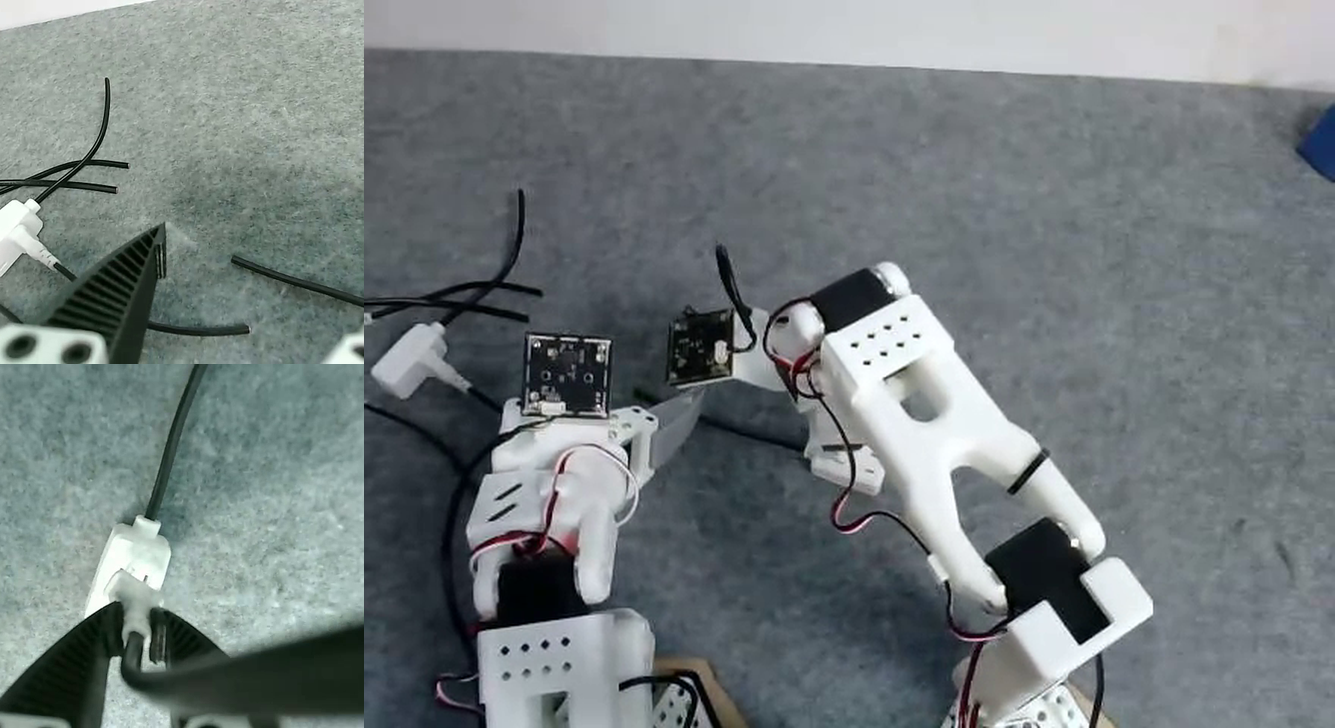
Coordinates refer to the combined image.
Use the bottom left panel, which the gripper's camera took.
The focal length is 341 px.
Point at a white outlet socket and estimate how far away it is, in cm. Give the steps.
Pixel: (133, 562)
Edge pixels: (99, 562), (162, 583)
Size in the image = sqrt((162 - 99)^2 + (583 - 562)^2) = 66 px
True size: about 2.8 cm
Distance from the camera = focal length * true size / size in the image = 341 * 2.8 / 66 = 14.5 cm
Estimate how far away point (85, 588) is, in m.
0.177
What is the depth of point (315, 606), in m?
0.186
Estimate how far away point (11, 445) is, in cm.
14.7
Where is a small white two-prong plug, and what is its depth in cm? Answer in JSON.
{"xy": [130, 608], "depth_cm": 12.3}
